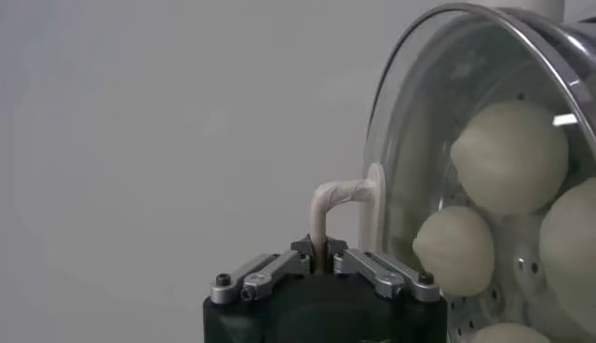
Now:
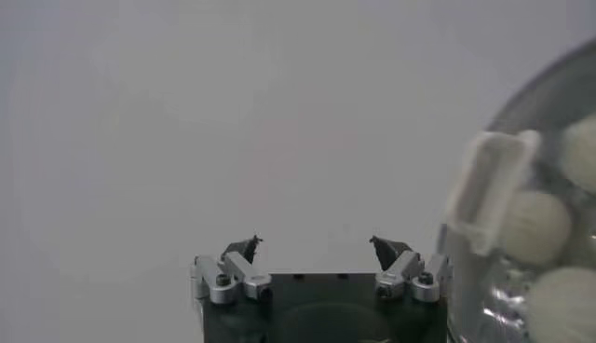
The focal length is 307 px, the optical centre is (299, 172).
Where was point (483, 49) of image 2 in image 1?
[347, 28]
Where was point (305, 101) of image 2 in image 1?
[183, 157]
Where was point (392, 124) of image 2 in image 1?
[284, 145]
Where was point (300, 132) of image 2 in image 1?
[191, 194]
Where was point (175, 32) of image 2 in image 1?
[4, 138]
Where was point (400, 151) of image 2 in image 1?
[305, 170]
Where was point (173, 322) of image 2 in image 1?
out of view
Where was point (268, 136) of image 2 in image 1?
[159, 212]
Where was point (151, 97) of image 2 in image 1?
[9, 222]
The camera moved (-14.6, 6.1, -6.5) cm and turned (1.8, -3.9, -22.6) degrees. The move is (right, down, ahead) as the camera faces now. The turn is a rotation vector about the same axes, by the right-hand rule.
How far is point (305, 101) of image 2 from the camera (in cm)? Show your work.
Match in image 1: (183, 157)
Lens distortion: small
Without the rotation = (183, 157) rotated by (-1.8, 3.9, 22.6) degrees = (218, 128)
Disparity in x = 218 − 305 = -87 px
Pixels from centre = 218 − 299 = -81 px
Depth = (focal length × move right − pixels from centre × move ahead) ÷ disparity = (307 × (-14.6) − (-81) × (-6.5)) ÷ (-87) = (-4482.2 − 526.5) ÷ (-87) = -5008.7 ÷ (-87) = 57.6 cm
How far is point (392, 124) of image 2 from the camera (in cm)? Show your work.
Match in image 1: (284, 145)
Lens distortion: small
Without the rotation = (284, 145) rotated by (-1.8, 3.9, 22.6) degrees = (314, 155)
Disparity in x = 314 − 392 = -78 px
Pixels from centre = 314 − 299 = 15 px
Depth = (focal length × move right − pixels from centre × move ahead) ÷ disparity = (307 × (-14.6) − 15 × (-6.5)) ÷ (-78) = (-4482.2 − (-97.5)) ÷ (-78) = -4384.7 ÷ (-78) = 56.2 cm
